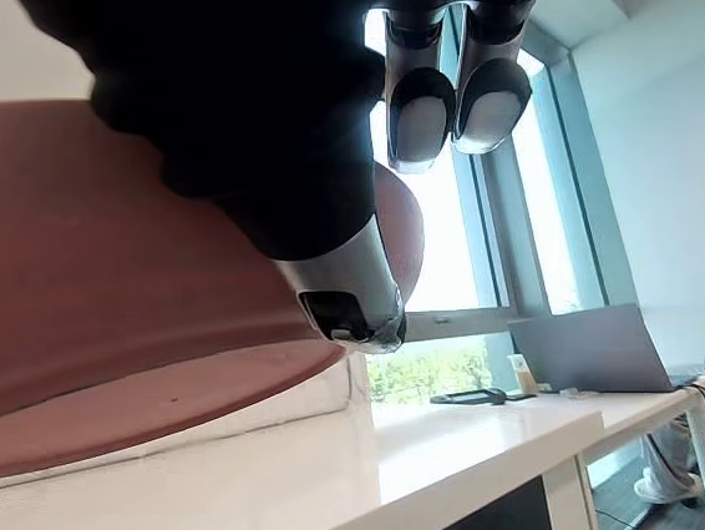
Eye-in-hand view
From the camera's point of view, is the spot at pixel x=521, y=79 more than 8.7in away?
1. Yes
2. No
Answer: 2
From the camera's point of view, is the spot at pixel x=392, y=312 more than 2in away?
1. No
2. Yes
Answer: 2
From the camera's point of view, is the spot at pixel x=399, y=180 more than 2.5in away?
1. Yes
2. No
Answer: 1
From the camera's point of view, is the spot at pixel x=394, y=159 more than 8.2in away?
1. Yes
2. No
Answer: 2
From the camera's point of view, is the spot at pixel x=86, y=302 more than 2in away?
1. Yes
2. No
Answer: 1
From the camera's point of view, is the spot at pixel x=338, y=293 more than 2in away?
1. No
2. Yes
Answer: 2
